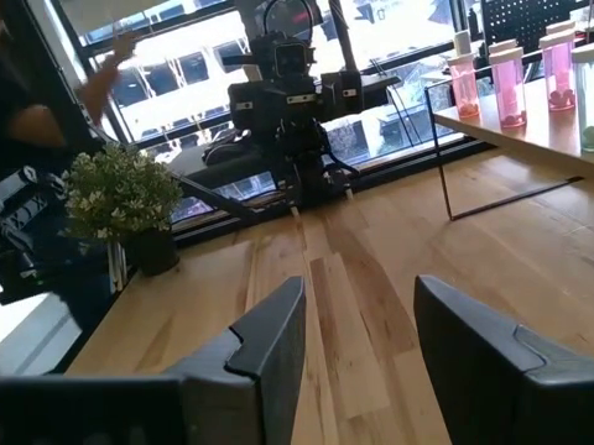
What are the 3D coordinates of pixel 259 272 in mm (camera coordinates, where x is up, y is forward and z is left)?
(-71, 579, 52)

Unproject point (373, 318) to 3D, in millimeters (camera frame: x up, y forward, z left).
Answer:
(-96, 399, -77)

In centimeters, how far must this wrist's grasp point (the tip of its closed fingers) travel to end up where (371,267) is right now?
38.9

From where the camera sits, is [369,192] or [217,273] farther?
[369,192]

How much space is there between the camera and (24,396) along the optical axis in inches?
1.45

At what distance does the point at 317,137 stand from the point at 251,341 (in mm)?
693

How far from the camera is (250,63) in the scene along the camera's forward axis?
2.048ft

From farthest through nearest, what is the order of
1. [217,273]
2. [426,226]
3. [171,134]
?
[171,134]
[217,273]
[426,226]

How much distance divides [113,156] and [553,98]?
595 millimetres

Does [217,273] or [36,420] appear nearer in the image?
[36,420]

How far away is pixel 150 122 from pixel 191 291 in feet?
10.627

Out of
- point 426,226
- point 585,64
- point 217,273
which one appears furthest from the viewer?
point 217,273

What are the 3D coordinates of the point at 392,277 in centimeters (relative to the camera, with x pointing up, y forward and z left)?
(-6.3, 45.4, -11.1)

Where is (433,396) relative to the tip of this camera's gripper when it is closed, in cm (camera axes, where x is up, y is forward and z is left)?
(-11.2, 18.5, -8.3)

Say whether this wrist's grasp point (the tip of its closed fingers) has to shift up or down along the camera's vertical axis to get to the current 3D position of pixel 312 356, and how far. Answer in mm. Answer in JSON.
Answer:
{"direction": "down", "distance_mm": 108}

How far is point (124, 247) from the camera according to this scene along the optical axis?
0.683 metres

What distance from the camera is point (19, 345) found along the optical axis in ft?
2.054

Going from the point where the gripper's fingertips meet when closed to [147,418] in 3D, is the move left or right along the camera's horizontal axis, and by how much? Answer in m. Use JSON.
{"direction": "left", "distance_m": 0.033}

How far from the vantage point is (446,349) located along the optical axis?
83mm

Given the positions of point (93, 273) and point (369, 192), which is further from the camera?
point (93, 273)

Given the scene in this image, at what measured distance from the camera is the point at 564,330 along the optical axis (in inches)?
11.94

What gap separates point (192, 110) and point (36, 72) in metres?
2.880

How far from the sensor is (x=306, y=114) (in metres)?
0.591

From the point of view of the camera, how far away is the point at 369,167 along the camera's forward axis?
0.803m

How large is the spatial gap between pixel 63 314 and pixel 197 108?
297.5cm

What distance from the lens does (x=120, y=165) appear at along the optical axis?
63.1 centimetres

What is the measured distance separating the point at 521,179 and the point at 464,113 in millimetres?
232
